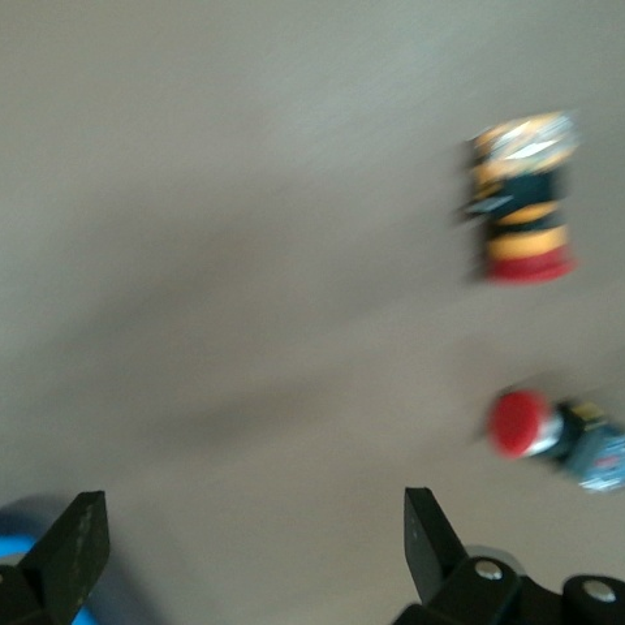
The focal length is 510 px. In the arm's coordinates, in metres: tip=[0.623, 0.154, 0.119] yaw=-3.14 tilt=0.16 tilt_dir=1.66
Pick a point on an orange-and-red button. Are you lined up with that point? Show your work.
Orange-and-red button: pixel (521, 195)
Spot straight below the gripper: (264, 360)
Error right in the image: about 0.124 m
Error up in the image: about 0.090 m
Image right, in the arm's axes = (cos(yaw), sin(yaw)) = (cos(-3.14), sin(-3.14)) = (-1.000, -0.002)
Image up, in the arm's axes = (-sin(yaw), cos(yaw)) = (0.002, -1.000)
Move = error right * image right + error up * image up = 0.124 * (-1.000, -0.002) + 0.090 * (0.002, -1.000) = (-0.124, -0.090) m
New position = tip + move = (0.623, 0.154) + (-0.124, -0.090) = (0.499, 0.064) m
Distance to move = sqrt((-0.124)^2 + (-0.090)^2) = 0.153 m
Lined up (within 0.02 m)? 0.153 >= 0.02, so no
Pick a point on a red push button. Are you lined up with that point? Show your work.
Red push button: pixel (567, 434)
Spot straight below the gripper: (264, 360)
Error right in the image: about 0.170 m
Error up in the image: about -0.042 m
Image right, in the arm's axes = (cos(yaw), sin(yaw)) = (cos(-3.14), sin(-3.14)) = (-1.000, -0.002)
Image up, in the arm's axes = (-sin(yaw), cos(yaw)) = (0.002, -1.000)
Move = error right * image right + error up * image up = 0.170 * (-1.000, -0.002) + (-0.042) * (0.002, -1.000) = (-0.170, 0.042) m
New position = tip + move = (0.623, 0.154) + (-0.170, 0.042) = (0.453, 0.196) m
Distance to move = sqrt((-0.170)^2 + 0.042^2) = 0.175 m
Lined up (within 0.02 m)? 0.175 >= 0.02, so no
